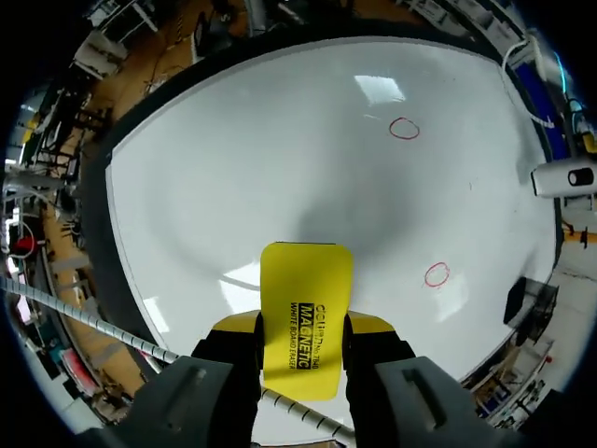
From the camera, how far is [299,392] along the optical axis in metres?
0.089

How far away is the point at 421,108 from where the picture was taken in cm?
16.8

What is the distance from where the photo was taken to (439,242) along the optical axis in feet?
0.575

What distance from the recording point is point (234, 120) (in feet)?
0.561

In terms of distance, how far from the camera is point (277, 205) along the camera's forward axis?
17.4 cm

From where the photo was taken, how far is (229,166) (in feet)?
0.568

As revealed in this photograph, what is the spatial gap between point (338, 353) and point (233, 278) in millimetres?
124

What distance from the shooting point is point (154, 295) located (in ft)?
0.590

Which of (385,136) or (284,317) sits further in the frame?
(385,136)

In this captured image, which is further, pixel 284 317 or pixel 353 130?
pixel 353 130

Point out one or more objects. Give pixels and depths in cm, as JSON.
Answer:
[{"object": "eraser", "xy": [307, 299], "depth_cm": 9.4}]

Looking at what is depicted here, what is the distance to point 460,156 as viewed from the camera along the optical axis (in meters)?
0.170

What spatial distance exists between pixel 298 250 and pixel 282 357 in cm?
6.2

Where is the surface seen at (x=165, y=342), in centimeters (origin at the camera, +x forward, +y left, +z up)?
(18.3, 18.6, -15.3)

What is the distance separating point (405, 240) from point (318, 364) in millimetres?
140

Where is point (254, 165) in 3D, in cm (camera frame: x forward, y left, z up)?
(17.3, 4.6, 5.9)

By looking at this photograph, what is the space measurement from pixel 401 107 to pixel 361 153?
83 mm
